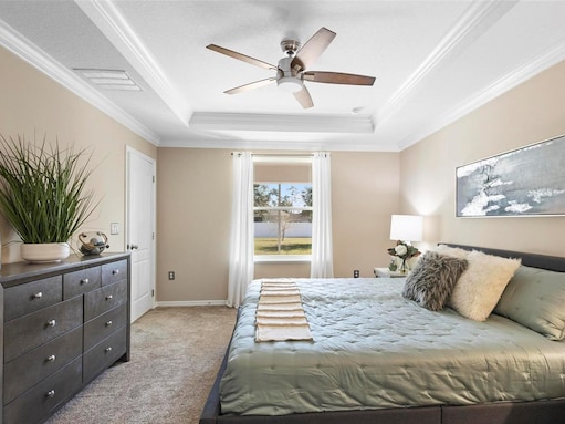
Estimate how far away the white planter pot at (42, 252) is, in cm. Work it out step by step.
Edge pixels: (20, 253), (70, 252)
Real size ≈ 32.1 cm
Size in the image = √((70 − 20)² + (253 − 252)²) = 50 px
Focal length ≈ 310 px
Distance = focal length × real size ÷ size in the image = 310 × 32.1 ÷ 50 = 199.0 cm
